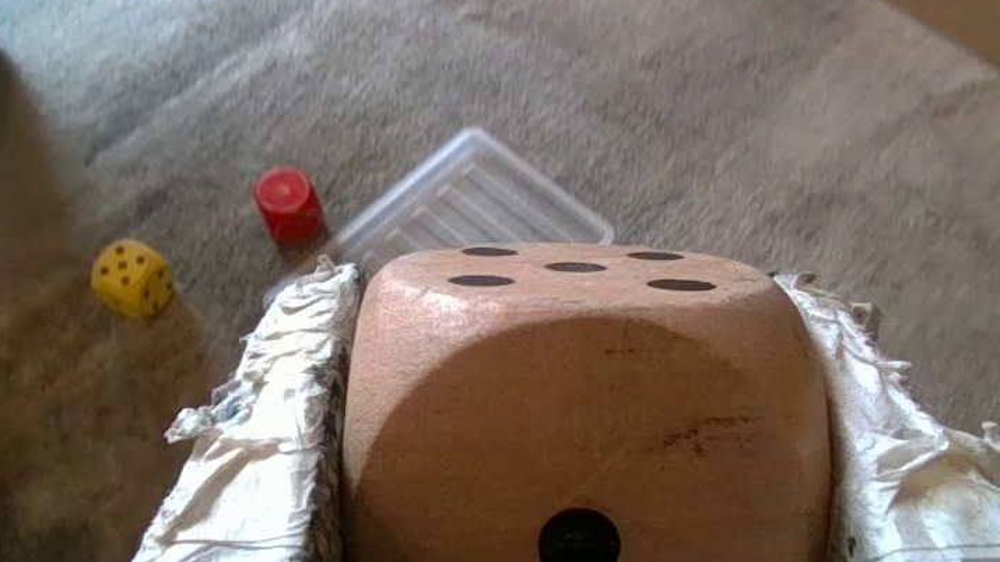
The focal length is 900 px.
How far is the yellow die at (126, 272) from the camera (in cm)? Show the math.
Physical size ≈ 7.1 cm
Edge pixels: (103, 249), (163, 309)
Size in the image = √((163 − 103)² + (309 − 249)²) = 85 px
Distance from the camera = focal length × physical size ÷ size in the image = 900 × 7.1 ÷ 85 = 75.2 cm
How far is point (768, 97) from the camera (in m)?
0.93
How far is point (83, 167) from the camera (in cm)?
88.9
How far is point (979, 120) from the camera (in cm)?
91.5
